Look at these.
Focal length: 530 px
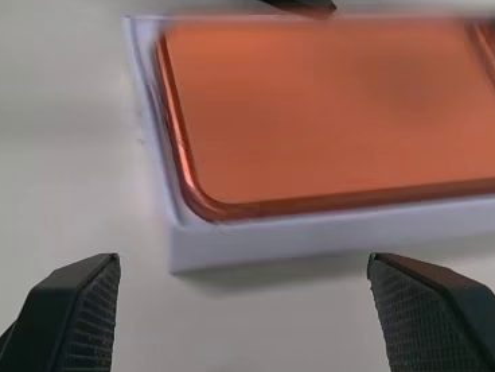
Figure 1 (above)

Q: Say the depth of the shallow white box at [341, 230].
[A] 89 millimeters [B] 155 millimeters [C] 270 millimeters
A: B
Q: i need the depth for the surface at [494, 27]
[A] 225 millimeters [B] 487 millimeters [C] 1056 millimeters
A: A
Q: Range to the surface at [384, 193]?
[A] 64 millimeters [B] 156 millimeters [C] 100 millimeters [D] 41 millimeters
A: B
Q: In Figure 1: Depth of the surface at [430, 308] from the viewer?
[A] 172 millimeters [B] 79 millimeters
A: B
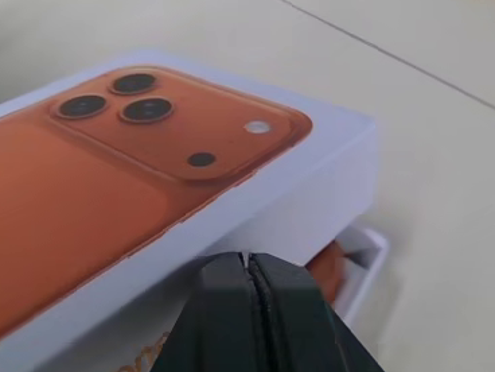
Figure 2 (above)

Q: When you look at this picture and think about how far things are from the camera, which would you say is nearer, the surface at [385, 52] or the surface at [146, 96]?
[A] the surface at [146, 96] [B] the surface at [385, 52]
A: A
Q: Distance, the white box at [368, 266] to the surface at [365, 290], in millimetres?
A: 9 millimeters
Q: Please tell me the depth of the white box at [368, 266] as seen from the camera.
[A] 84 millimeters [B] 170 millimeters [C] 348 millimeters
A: B
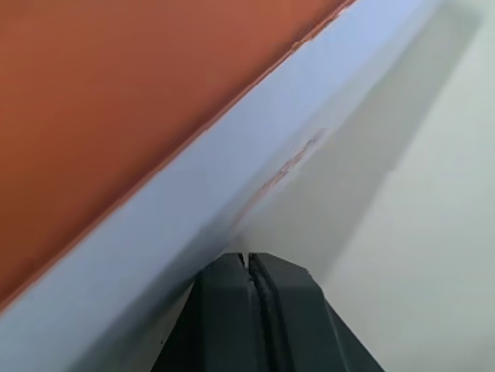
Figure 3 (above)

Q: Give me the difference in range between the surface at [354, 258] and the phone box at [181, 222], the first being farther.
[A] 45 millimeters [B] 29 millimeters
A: A
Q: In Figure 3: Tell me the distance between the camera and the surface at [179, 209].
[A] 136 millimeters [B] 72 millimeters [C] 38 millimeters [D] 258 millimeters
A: B
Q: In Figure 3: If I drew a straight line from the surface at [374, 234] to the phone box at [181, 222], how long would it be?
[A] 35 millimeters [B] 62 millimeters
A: B
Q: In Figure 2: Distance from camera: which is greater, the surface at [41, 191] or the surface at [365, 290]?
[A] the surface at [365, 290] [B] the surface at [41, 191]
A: A
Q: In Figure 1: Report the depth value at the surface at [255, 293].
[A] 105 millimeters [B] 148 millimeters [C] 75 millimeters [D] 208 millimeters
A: B
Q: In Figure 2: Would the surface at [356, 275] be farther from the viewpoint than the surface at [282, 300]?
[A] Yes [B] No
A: A
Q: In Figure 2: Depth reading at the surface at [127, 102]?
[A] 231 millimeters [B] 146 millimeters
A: B
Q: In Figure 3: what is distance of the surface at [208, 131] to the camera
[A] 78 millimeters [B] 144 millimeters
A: A
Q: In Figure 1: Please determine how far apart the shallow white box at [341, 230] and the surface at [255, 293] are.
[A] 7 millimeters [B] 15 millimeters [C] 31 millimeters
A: C
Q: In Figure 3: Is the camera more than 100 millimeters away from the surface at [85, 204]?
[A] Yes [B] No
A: B
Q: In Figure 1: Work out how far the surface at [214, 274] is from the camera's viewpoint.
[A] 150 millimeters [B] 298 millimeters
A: A
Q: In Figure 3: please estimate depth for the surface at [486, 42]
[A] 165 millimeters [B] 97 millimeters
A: A
